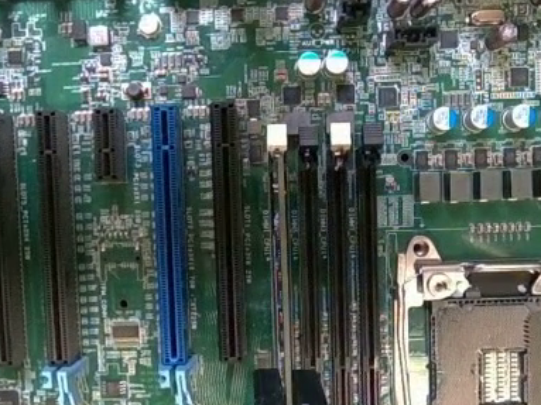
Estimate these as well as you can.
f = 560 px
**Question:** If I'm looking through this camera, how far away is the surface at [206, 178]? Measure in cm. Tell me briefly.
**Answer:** Somewhere near 20 cm.

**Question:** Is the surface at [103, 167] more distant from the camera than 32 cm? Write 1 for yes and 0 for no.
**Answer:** 0

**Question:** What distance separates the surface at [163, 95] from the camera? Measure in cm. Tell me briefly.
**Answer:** It's 20 cm away.

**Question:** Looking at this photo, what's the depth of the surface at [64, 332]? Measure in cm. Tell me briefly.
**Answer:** About 19 cm.

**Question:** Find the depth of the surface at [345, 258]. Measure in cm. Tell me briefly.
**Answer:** Looks like 20 cm.

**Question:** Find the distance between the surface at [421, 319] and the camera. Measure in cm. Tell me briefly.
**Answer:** Depth: 20 cm.

